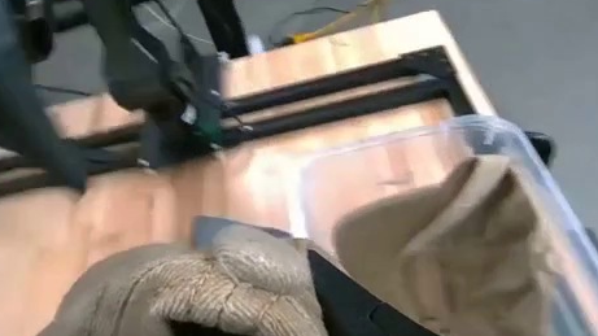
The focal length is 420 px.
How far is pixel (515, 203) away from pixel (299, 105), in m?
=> 0.353
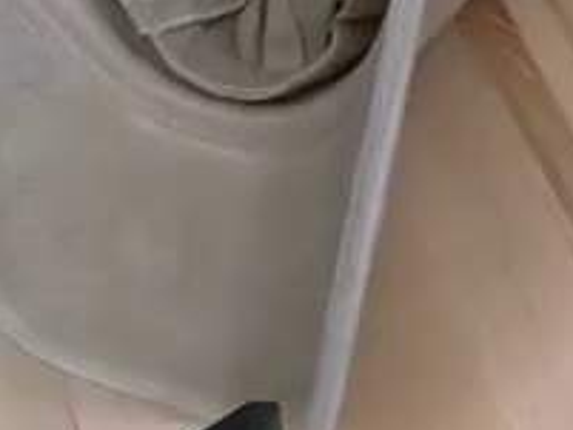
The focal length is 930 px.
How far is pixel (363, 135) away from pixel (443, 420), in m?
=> 0.075
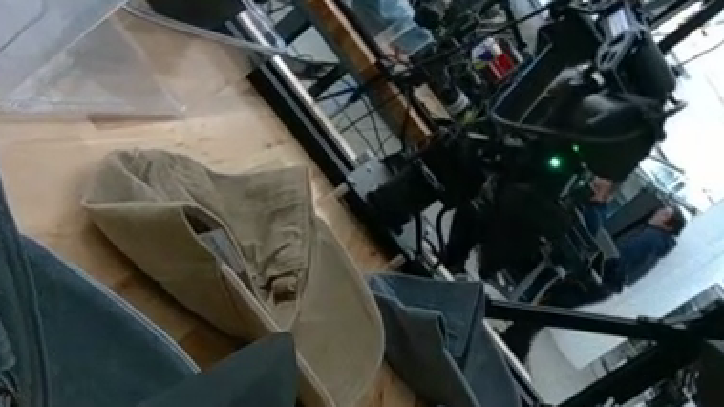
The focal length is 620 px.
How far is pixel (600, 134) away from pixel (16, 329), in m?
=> 0.443
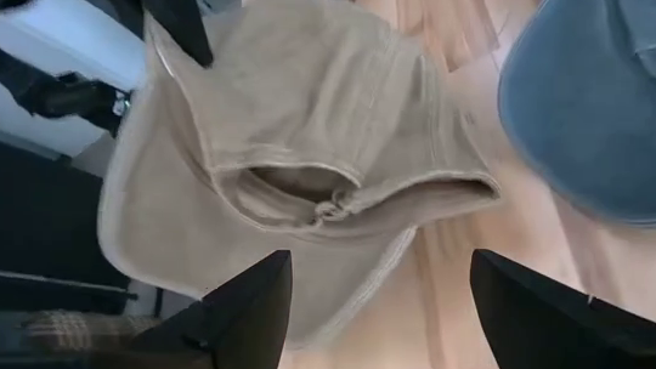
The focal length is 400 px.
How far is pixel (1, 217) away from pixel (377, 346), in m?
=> 2.057
